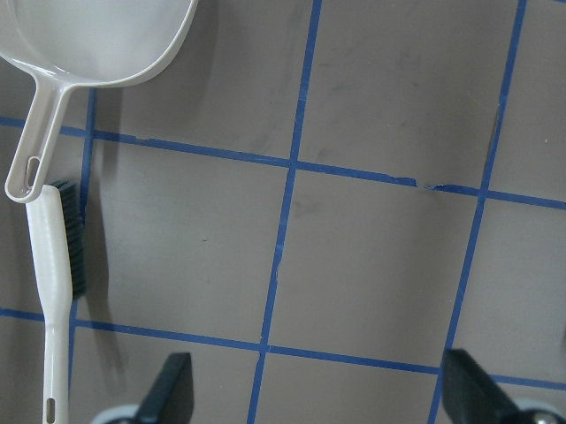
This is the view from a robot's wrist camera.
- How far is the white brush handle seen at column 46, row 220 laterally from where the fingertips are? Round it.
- 27 cm to the left.
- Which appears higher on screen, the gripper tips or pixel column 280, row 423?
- The gripper tips.
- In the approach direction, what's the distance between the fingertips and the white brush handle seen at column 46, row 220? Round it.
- 28 cm.
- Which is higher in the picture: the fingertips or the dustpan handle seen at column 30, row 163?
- The dustpan handle seen at column 30, row 163.
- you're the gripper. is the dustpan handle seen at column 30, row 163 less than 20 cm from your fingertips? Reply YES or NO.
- NO.
